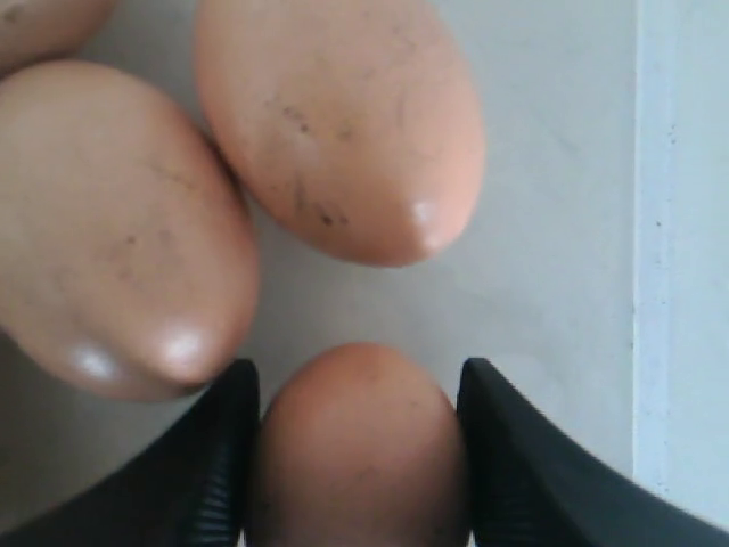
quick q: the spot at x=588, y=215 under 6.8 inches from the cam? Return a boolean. true
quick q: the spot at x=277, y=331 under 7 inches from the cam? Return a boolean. true
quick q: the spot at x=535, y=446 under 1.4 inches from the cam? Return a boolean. false
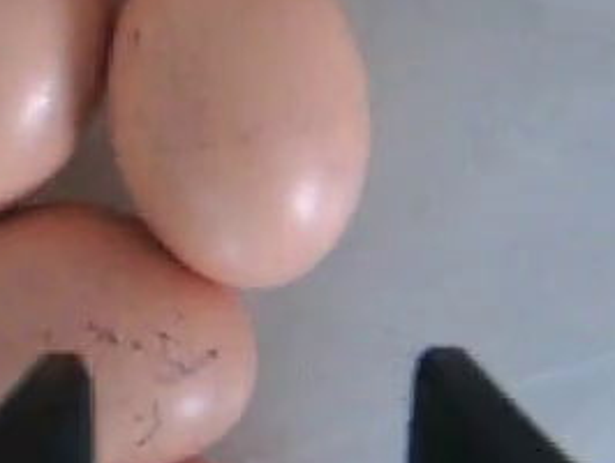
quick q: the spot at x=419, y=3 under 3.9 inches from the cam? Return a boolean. false
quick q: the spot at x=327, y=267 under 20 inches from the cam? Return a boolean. true
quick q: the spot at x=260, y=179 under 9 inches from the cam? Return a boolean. true
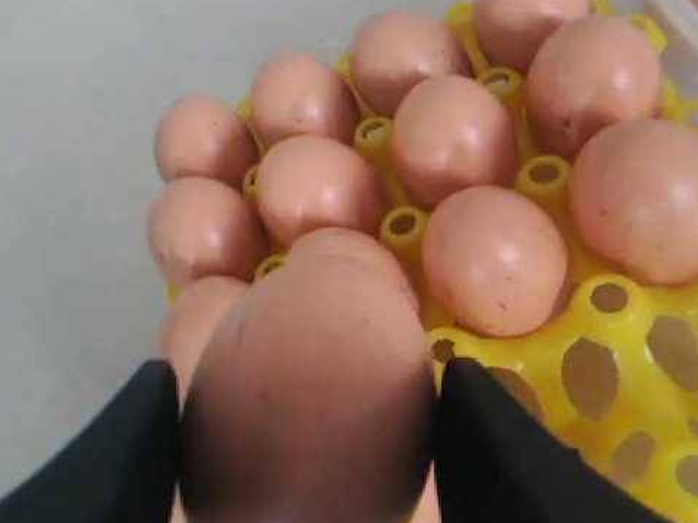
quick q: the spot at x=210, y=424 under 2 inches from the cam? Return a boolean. false
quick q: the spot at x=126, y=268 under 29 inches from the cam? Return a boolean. true
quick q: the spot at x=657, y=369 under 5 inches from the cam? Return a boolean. false
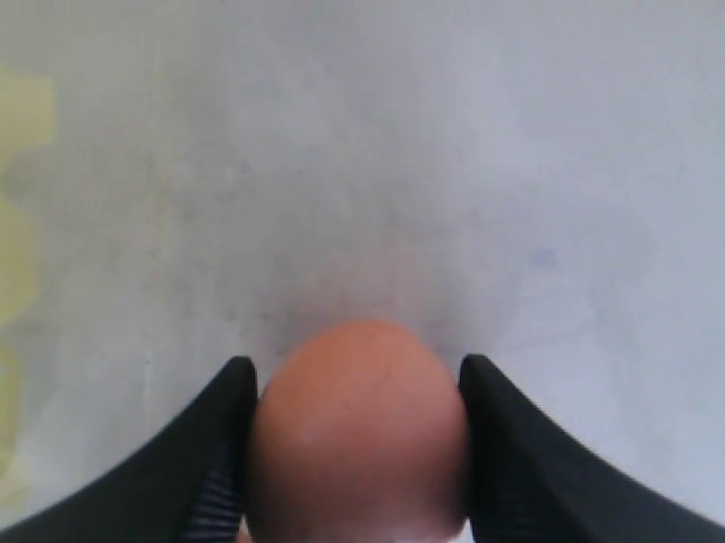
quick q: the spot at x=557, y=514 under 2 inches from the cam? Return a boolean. false
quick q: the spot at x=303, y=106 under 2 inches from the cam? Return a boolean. false
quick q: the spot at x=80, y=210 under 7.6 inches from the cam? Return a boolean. true
